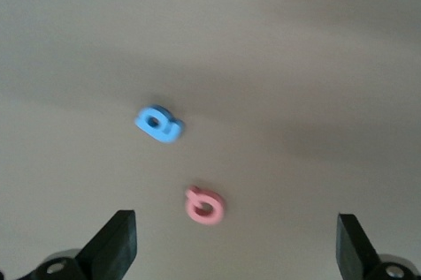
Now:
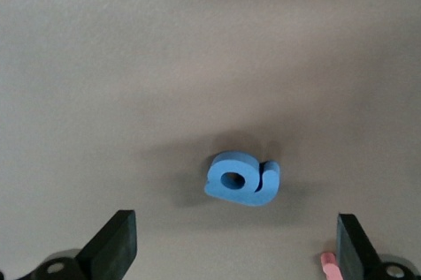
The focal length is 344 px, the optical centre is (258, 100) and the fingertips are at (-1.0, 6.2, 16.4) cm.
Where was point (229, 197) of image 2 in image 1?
[147, 130]
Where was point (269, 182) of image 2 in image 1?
[174, 131]
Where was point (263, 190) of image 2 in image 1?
[169, 134]
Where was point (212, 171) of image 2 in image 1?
[143, 112]
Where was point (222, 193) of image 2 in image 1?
[144, 127]
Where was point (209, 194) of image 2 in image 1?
[137, 125]
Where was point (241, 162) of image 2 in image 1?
[162, 114]
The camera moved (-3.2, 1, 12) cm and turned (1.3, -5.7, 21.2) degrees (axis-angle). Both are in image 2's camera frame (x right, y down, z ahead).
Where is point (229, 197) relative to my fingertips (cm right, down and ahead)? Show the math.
Match in image 1: (147, 130)
Lens distortion: small
Corrected for the turn = (147, 130) rotated by (-1.3, 5.7, -21.2) degrees = (202, 168)
Shift in y = 168 - 197 = -29 px
Pixels from centre = 168 - 100 = 68 px
Depth = (focal length · move down - pixels from centre · move ahead) / shift = (344 · 1 - 68 · 12) / (-29) = (344 - 816) / (-29) = -472 / (-29) = 16.3 cm
Right of the camera = (x - centre x) · depth / focal length = (229 - 258) · 16.3 / 344 = -1.4 cm
Down from the camera = (y - centre y) · depth / focal length = (197 - 100) · 16.3 / 344 = 4.6 cm
Offset = (right, down, depth) - fingertips = (-1.4, 4.6, 16.3) - (-1.0, 6.2, 16.4) = (-0.4, -1.6, -0.1) cm
Is that point where the fingertips would close? maybe
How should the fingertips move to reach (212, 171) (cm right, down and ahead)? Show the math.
Match in image 1: (143, 112)
Lens distortion: small
Corrected for the turn = (143, 112) rotated by (-1.3, 5.7, -21.2) degrees = (192, 153)
Shift in x = 192 - 212 = -20 px
Pixels from centre = 192 - 258 = -66 px
Depth = (focal length · move right - pixels from centre · move ahead) / shift = (344 · (-3.2) - (-66) · 12) / (-20) = (-1100.8 - (-792)) / (-20) = -308.8 / (-20) = 15.4 cm
Right of the camera = (x - centre x) · depth / focal length = (212 - 258) · 15.4 / 344 = -2.1 cm
Down from the camera = (y - centre y) · depth / focal length = (171 - 100) · 15.4 / 344 = 3.2 cm
Offset = (right, down, depth) - fingertips = (-2.1, 3.2, 15.4) - (-1.0, 6.2, 16.4) = (-1.1, -3.0, -1.0) cm
Is that point where the fingertips would close? no
